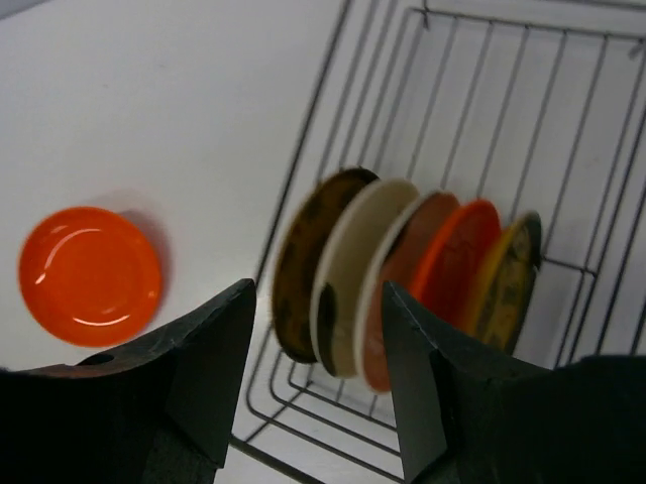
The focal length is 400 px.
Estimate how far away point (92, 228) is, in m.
0.439
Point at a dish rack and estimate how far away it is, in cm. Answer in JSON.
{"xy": [510, 106], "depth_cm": 34.8}
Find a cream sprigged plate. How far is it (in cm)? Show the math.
Position in the image: (357, 234)
Endpoints: (321, 362), (385, 181)
Apparent size = √((385 − 321)² + (362 − 181)²) = 192 px
Physical size ≈ 12.2 cm
Depth = focal length × physical size ÷ apparent size = 400 × 12.2 ÷ 192 = 25.4 cm
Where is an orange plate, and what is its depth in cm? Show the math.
Position in the image: (88, 269)
Endpoints: (89, 208), (89, 346)
Apparent size = 346 − 208 = 138 px
Physical size ≈ 15.1 cm
Depth = focal length × physical size ÷ apparent size = 400 × 15.1 ÷ 138 = 43.8 cm
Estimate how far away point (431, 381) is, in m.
0.072
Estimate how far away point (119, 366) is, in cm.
6.9
